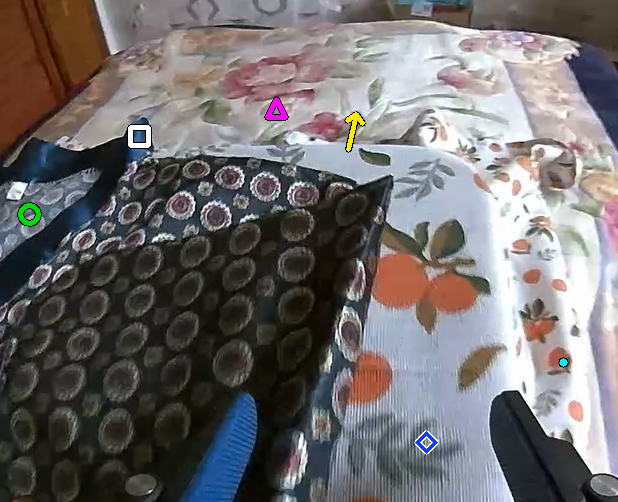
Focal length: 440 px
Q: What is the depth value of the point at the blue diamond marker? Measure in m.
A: about 0.13 meters
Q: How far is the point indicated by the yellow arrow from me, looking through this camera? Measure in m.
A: about 0.76 meters
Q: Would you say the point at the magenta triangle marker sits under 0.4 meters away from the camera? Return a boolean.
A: false
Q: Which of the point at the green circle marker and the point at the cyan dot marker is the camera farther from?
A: the point at the cyan dot marker
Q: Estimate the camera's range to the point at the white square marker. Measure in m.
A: about 0.28 meters
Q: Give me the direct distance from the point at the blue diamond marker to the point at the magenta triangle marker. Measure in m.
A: about 0.77 meters
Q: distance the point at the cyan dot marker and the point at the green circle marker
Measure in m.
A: about 0.43 meters
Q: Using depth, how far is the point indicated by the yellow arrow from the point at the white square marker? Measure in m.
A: about 0.55 meters
